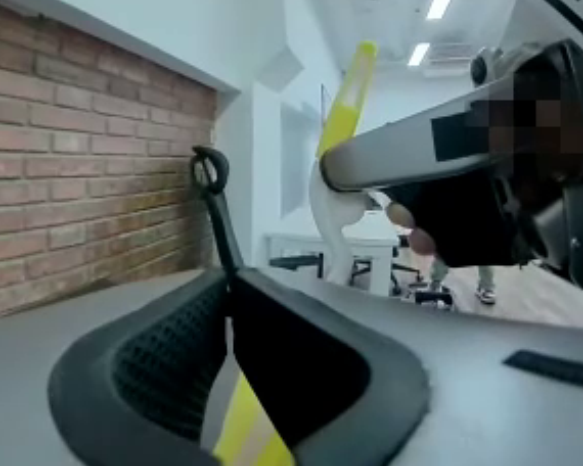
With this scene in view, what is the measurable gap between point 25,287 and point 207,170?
0.645m

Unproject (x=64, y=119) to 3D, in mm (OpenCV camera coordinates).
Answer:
(-546, -239, 581)

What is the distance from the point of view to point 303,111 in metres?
2.501

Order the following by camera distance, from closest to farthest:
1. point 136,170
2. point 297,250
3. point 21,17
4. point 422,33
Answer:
point 21,17 < point 136,170 < point 297,250 < point 422,33

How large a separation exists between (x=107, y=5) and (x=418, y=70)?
209.74 inches

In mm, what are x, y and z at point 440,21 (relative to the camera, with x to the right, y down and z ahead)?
(2272, -2737, 3553)

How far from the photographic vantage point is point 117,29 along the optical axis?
53.1 cm

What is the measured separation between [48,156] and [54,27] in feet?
1.047

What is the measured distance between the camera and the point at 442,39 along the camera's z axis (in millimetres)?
4173

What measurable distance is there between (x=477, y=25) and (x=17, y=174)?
5.479 metres

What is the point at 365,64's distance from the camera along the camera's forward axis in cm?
16.4

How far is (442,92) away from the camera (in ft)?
15.362

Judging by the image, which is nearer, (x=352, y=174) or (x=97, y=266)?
(x=352, y=174)

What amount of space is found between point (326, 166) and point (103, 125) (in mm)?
797

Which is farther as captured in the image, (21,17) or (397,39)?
(397,39)

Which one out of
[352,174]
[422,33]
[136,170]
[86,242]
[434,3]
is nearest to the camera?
[352,174]

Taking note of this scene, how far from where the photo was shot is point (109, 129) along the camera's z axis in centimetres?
73.1

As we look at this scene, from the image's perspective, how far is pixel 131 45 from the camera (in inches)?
25.33

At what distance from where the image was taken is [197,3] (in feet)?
2.639

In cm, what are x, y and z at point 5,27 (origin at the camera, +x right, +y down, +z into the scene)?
(-58.3, -37.3, 35.8)

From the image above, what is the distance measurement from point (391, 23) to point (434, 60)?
1347 millimetres

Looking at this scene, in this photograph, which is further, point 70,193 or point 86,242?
point 86,242

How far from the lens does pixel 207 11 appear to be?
0.874m
